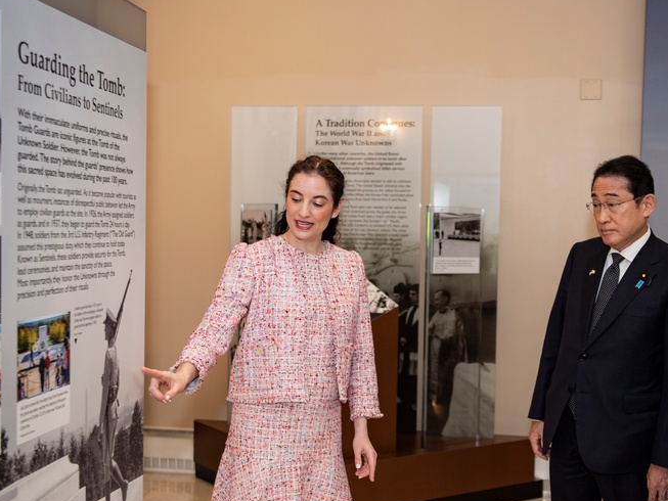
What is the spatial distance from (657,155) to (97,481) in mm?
4162

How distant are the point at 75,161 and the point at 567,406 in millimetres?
1835

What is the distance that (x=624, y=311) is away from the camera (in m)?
2.93

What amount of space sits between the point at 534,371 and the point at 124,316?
3.61 meters

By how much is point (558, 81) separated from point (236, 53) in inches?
88.4

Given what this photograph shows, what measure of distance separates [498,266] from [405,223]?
70 centimetres

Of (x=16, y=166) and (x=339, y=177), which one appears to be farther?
(x=339, y=177)

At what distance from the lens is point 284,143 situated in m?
6.09

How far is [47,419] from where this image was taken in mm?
2484

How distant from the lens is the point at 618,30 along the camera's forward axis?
569cm

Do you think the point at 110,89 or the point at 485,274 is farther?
the point at 485,274

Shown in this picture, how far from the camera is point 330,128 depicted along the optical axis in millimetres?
6014

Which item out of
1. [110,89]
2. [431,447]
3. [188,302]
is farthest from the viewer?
[188,302]

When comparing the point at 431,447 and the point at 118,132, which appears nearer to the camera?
the point at 118,132

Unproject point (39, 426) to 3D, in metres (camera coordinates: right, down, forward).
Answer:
(-0.81, 0.49, 2.44)

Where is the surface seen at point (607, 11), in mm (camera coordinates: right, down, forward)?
(1799, -1574, 5698)

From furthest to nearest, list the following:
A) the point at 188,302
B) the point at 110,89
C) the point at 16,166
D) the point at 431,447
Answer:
the point at 188,302, the point at 431,447, the point at 110,89, the point at 16,166

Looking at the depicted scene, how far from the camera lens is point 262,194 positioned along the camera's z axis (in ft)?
20.1

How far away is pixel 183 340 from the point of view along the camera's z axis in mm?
6409

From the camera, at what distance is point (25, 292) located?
2375 mm

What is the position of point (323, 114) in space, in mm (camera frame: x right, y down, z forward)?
(-67, -933, 6024)

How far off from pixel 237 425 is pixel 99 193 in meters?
0.87

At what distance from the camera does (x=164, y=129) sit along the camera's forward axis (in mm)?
6405
